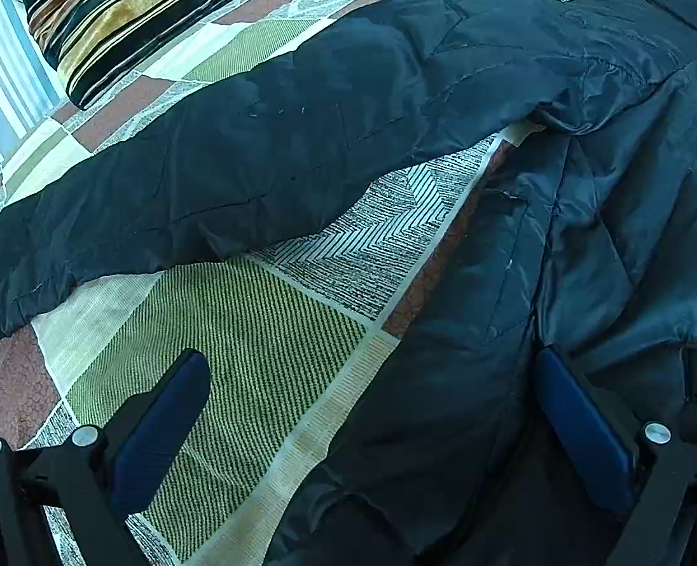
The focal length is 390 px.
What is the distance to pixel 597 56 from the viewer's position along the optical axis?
127mm

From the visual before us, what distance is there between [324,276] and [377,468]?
80mm

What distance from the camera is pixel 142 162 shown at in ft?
0.64

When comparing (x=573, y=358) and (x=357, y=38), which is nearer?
(x=573, y=358)

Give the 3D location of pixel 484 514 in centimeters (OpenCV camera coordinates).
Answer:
(3.3, 6.0, 8.3)

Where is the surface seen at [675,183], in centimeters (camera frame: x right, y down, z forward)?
(11.6, -3.2, 10.1)

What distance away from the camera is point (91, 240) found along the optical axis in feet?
0.55

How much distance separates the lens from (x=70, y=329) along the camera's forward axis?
0.17 m

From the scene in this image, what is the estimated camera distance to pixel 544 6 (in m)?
0.15

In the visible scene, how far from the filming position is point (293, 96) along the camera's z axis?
18.2 cm

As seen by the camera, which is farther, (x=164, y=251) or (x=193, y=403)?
(x=164, y=251)

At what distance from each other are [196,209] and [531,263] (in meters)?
0.14

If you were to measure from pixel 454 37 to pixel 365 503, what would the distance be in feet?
0.60

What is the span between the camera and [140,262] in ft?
0.52

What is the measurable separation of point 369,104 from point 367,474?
14.1cm

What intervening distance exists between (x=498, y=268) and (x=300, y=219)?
81mm

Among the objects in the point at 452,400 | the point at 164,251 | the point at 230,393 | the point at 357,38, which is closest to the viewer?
the point at 452,400

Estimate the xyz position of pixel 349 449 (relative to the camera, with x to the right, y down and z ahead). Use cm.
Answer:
(0.0, 4.1, 9.0)

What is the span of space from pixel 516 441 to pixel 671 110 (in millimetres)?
150

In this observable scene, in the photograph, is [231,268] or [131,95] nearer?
[231,268]

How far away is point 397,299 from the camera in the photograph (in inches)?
5.39

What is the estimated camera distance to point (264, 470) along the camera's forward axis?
11.6cm

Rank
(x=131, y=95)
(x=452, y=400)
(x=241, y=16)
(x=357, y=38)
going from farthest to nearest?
1. (x=241, y=16)
2. (x=131, y=95)
3. (x=357, y=38)
4. (x=452, y=400)
